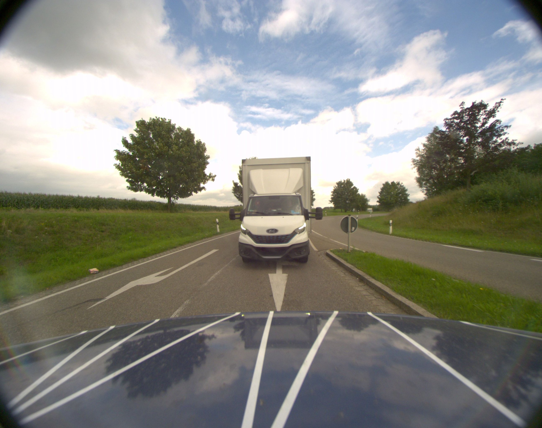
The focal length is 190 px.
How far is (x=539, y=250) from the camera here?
8.60m

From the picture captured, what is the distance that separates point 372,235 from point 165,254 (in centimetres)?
1360

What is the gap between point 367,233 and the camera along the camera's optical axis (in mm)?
15667

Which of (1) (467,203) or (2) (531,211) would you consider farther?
(1) (467,203)

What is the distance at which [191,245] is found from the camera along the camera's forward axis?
9.80 metres

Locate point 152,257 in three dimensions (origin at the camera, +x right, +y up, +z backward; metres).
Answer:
(-4.52, -1.56, -7.21)

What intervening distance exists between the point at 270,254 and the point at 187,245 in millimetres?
6174

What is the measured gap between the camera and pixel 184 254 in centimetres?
769

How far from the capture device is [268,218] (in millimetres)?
5534

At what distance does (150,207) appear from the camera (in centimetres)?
3067

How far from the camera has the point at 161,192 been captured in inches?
838

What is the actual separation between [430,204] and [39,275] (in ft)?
92.3

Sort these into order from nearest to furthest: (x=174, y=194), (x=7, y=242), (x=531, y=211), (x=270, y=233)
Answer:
1. (x=270, y=233)
2. (x=7, y=242)
3. (x=531, y=211)
4. (x=174, y=194)

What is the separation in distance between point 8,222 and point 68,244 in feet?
6.01

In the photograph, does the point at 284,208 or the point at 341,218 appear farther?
the point at 341,218

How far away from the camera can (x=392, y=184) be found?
67.2m

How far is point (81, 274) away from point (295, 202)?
6.81 meters

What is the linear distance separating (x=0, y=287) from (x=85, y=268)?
150 centimetres

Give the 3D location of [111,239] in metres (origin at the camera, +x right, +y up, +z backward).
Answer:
(-7.24, -1.05, -8.61)

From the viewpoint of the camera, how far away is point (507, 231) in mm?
11209

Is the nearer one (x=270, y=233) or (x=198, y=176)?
(x=270, y=233)

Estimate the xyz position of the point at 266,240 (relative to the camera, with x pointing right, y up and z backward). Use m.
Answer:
(-0.16, -0.70, -5.41)

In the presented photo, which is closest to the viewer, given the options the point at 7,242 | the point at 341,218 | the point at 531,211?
the point at 7,242
